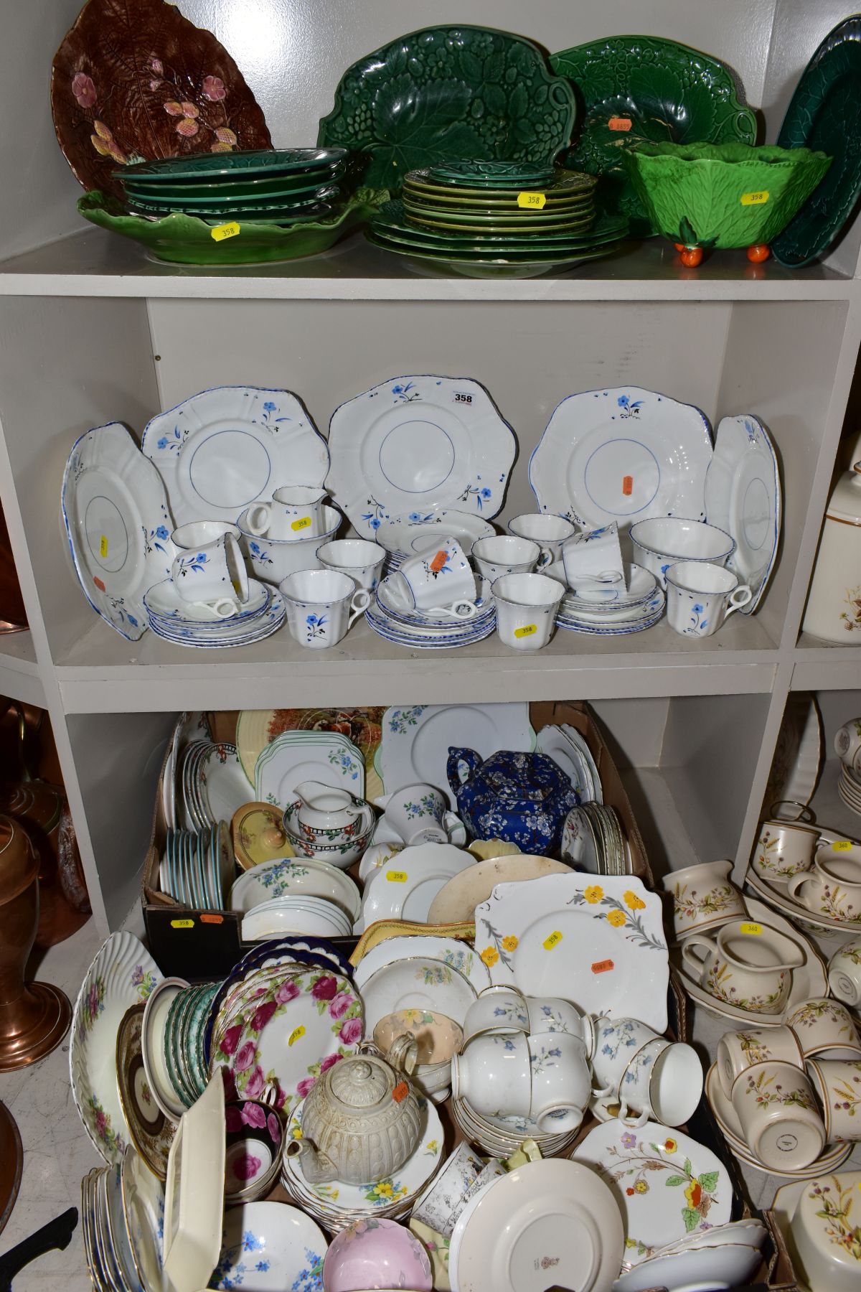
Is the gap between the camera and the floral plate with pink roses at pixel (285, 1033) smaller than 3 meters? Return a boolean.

True

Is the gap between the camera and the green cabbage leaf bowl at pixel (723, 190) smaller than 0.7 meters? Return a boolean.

False

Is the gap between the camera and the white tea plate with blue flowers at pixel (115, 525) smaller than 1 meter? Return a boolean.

False

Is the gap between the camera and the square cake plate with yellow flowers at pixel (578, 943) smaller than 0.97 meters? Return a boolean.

False

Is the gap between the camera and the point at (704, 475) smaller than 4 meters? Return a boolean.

True

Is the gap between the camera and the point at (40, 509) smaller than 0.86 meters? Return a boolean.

False

